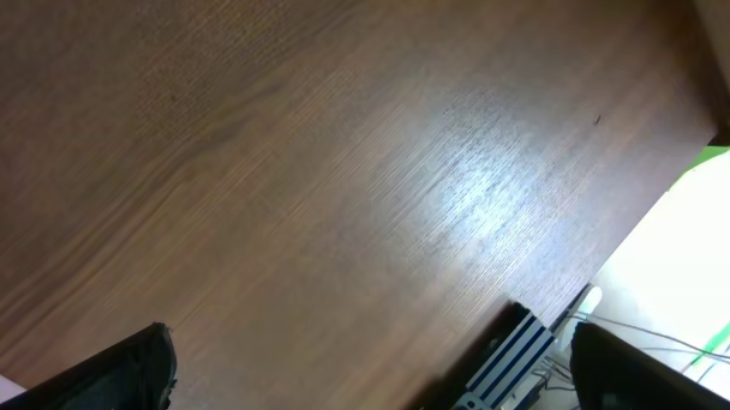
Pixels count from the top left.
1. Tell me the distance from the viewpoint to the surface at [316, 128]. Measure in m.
0.316 meters
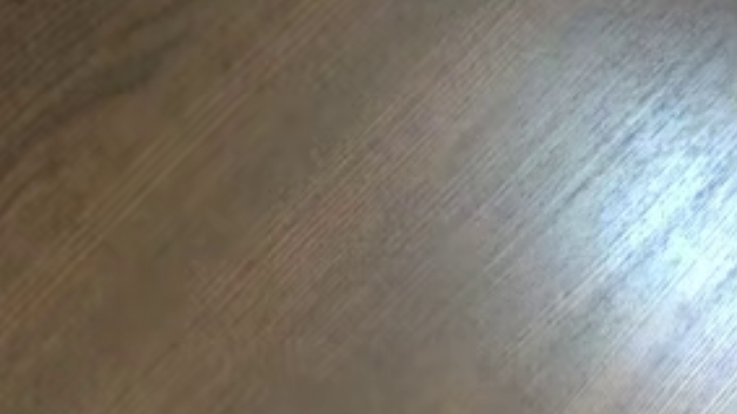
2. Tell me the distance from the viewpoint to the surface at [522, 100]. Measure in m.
0.343 meters
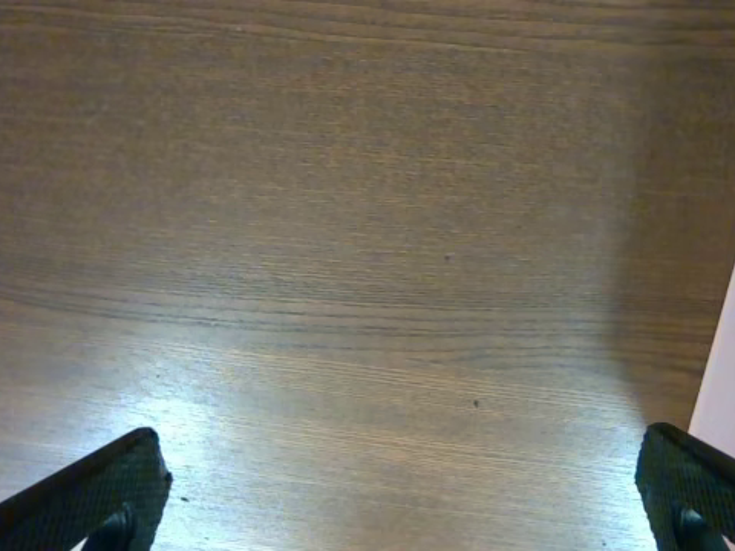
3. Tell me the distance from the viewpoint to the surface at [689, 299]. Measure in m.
0.248 meters
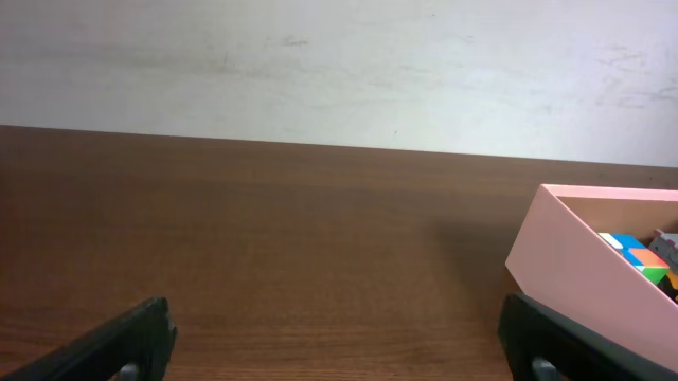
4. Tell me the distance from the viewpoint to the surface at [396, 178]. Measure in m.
0.530 meters
